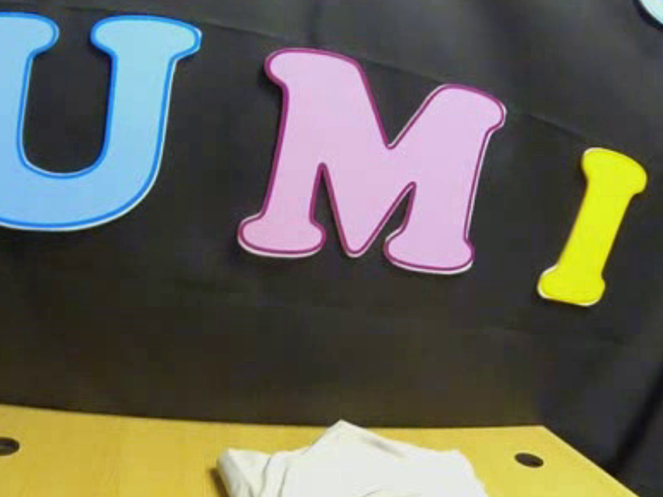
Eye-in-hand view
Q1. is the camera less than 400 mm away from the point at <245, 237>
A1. nope

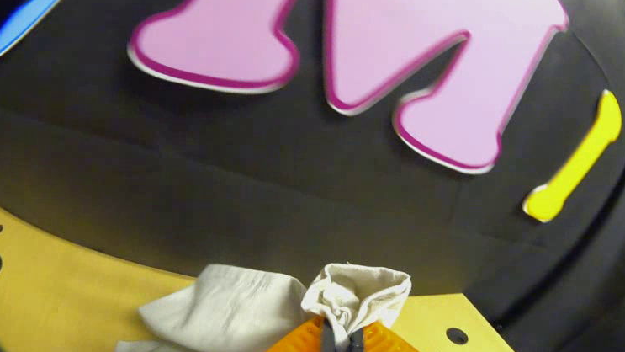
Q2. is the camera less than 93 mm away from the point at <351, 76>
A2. nope

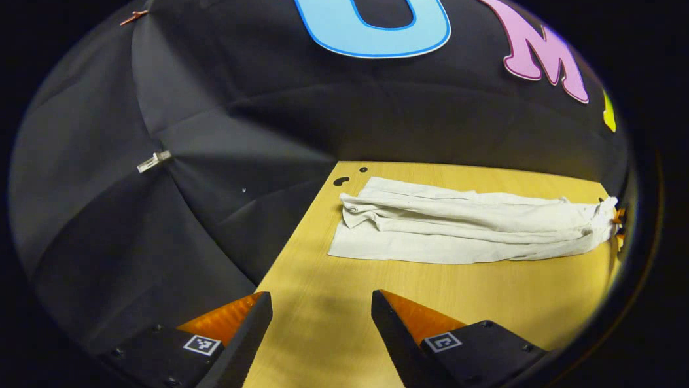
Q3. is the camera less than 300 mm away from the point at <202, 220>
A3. nope

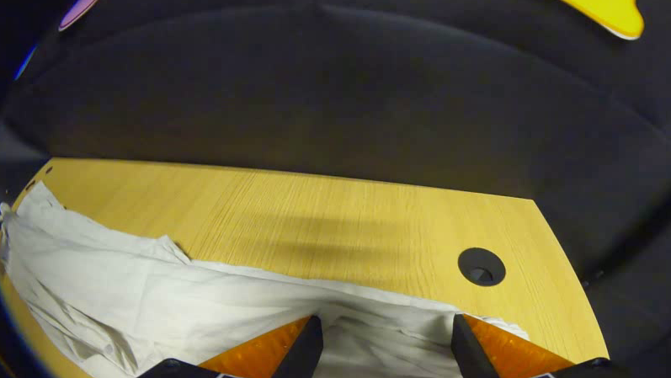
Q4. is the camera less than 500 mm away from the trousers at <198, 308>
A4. yep

